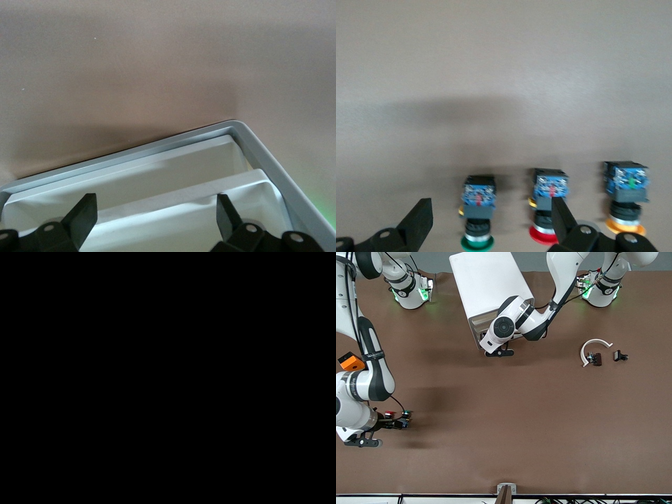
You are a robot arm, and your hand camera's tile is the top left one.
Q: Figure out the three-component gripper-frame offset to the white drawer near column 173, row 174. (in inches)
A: right: 0.6, up: 0.4, forward: 2.0
